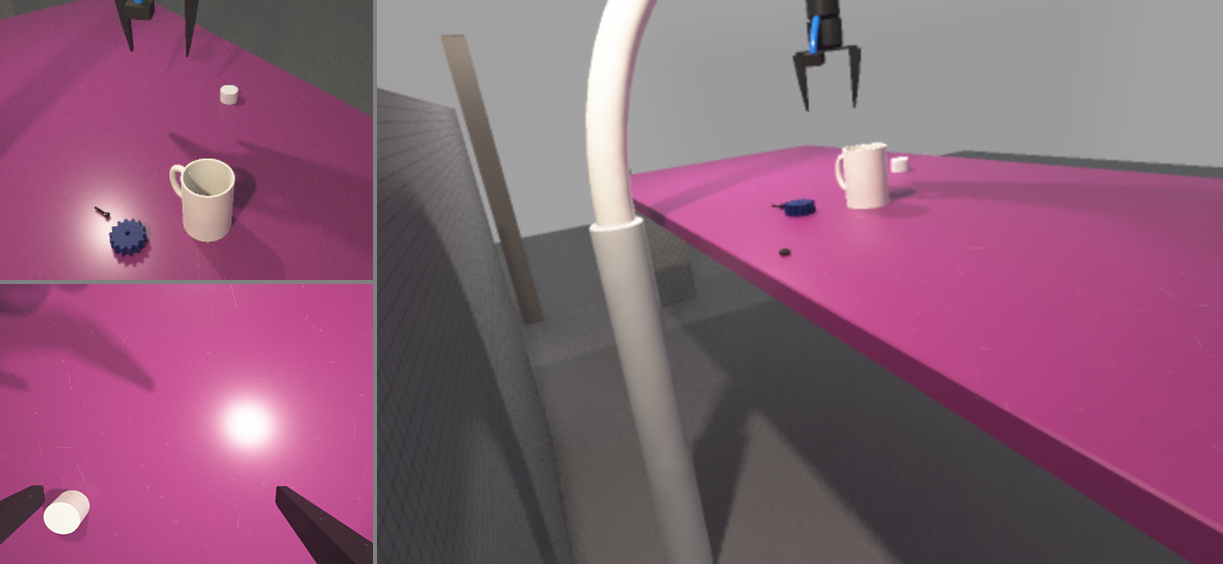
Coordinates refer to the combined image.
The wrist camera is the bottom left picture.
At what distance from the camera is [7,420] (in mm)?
236

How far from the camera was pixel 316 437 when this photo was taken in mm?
249

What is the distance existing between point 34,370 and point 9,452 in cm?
9.7

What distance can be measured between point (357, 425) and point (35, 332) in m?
0.360

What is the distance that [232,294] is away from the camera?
21.7 cm

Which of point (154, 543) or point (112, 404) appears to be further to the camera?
point (154, 543)

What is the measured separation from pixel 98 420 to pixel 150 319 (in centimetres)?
11.9

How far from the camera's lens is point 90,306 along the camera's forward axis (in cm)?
21.6

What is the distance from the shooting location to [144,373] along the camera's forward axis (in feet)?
0.755

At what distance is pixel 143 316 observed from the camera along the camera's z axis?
0.219 metres

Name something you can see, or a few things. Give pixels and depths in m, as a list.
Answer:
- cylinder (66, 512): 0.231 m

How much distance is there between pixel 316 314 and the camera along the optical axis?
0.223 metres

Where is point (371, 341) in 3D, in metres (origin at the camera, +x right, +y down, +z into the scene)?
(0.194, -0.087, 0.229)

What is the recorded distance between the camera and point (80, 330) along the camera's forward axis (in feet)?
0.723

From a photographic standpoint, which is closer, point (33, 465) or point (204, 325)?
point (204, 325)

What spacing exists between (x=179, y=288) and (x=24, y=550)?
0.351 meters

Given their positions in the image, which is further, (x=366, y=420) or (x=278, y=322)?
(x=366, y=420)

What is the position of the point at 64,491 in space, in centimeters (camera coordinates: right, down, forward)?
(-14.2, 7.9, 25.3)
